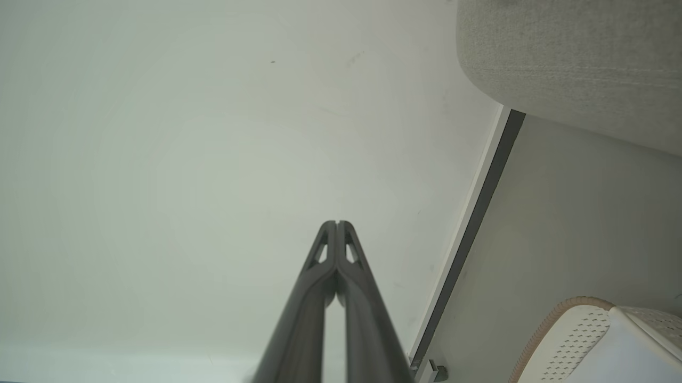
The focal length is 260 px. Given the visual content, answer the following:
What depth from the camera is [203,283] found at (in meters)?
0.805

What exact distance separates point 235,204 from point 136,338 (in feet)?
2.283

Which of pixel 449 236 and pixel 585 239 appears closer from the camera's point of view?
pixel 585 239

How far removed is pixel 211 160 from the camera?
62.1 centimetres

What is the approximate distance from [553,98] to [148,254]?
0.920 metres

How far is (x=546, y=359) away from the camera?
0.411 m

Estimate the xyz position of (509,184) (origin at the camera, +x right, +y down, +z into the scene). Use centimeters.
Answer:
(44.0, -6.7, 66.7)

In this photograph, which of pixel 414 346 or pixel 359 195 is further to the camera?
pixel 414 346

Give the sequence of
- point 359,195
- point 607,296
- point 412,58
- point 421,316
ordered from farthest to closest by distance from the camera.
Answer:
point 421,316, point 359,195, point 412,58, point 607,296

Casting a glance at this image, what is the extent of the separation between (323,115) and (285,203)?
0.800 ft

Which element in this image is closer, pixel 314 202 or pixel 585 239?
pixel 585 239

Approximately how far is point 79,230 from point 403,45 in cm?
93.2

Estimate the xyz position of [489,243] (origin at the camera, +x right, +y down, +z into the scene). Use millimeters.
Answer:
(422, 93, 728)

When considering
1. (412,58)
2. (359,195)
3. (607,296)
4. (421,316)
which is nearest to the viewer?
(607,296)

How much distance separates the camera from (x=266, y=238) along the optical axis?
74.0 cm

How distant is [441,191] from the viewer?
70.4cm

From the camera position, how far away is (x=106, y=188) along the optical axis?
629mm

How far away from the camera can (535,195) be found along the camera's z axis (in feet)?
1.923

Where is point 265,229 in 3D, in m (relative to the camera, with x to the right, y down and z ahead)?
(-0.206, 0.052, 0.724)

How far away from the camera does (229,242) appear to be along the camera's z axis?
0.737m

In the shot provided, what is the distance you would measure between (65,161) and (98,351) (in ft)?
2.531

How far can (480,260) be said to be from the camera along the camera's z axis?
0.760 meters

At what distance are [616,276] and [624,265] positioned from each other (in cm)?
2.3
